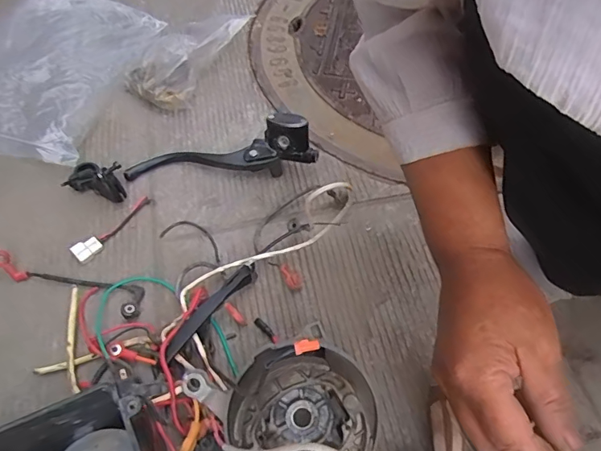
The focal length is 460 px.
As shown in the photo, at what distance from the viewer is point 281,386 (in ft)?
1.205

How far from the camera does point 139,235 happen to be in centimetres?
53.0

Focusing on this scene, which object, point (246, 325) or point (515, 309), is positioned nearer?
point (515, 309)

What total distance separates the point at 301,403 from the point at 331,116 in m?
0.396

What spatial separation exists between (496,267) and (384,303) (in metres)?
0.223

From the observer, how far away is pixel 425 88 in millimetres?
293

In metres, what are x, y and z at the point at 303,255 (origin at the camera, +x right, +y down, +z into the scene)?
(0.004, 0.034, 0.513)

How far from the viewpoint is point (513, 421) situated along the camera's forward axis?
0.790 feet

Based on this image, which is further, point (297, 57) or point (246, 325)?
point (297, 57)

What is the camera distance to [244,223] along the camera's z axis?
0.541m

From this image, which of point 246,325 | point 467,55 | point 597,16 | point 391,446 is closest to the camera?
point 597,16

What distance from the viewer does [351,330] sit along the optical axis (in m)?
0.473

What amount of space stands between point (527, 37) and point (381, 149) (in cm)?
45.8

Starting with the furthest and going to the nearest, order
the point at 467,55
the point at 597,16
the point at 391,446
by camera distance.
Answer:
1. the point at 391,446
2. the point at 467,55
3. the point at 597,16

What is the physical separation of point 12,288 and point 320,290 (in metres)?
0.331

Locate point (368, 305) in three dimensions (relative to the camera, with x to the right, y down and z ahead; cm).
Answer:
(7.2, 8.5, 49.0)

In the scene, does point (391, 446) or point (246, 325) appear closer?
point (391, 446)

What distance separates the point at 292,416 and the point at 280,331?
0.330 ft

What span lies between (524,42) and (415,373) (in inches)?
14.21

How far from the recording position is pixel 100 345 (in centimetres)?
44.3

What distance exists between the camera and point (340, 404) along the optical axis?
0.369 m

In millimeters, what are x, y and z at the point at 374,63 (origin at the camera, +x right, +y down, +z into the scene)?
(49, -108, 306)

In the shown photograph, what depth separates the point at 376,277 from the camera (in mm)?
509
